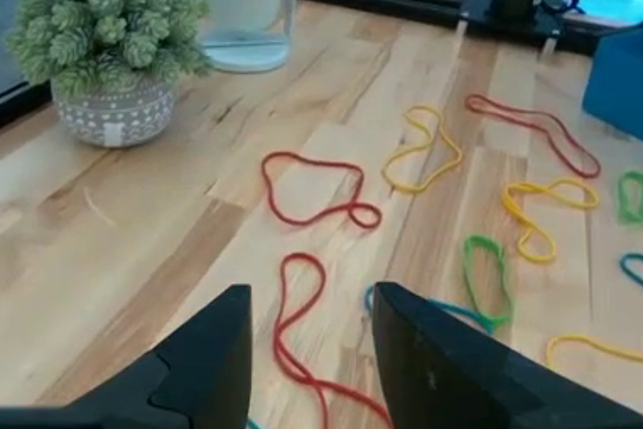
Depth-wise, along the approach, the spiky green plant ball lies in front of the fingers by 28 centimeters.
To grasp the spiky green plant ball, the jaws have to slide left.
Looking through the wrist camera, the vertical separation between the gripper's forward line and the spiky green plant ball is 4 centimeters up.
